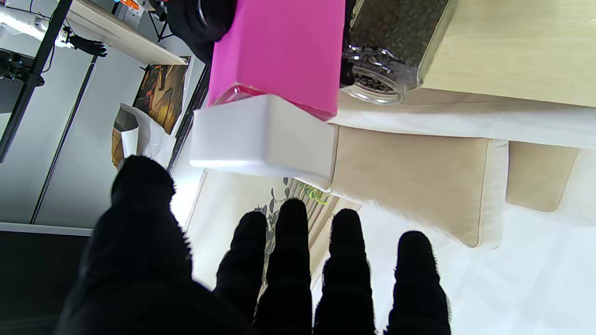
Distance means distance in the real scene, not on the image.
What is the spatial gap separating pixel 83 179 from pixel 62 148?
337mm

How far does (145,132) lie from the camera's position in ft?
6.778

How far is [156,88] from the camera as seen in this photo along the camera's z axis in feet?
7.489

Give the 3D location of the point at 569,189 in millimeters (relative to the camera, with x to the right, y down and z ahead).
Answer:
(431, 26, 381)

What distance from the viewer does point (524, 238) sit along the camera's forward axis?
15.75 inches

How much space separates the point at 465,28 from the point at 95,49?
7.576 ft

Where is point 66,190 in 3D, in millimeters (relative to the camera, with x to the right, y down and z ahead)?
(-2053, 174, 2329)

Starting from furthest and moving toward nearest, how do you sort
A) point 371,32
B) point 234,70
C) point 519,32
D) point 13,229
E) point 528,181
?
point 13,229 > point 528,181 > point 519,32 > point 371,32 > point 234,70

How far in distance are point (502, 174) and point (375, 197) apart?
9.95 inches

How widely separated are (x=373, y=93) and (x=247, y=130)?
274mm

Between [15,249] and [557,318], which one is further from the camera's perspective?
[15,249]

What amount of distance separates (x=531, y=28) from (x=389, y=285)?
1.550 feet

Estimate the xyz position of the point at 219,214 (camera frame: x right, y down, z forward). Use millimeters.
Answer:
(-298, 182, 1102)

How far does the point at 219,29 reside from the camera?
4.61 inches

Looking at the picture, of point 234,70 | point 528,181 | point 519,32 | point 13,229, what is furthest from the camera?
point 13,229

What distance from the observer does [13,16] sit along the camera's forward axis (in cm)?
134.1

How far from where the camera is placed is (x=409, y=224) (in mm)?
544

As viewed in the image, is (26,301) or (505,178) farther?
(26,301)

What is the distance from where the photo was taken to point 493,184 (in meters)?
0.455

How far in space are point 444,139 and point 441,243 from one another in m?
0.229

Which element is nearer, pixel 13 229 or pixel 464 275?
pixel 464 275

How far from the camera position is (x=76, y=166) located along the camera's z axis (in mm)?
2320

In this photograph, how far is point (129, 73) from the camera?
2.370 metres
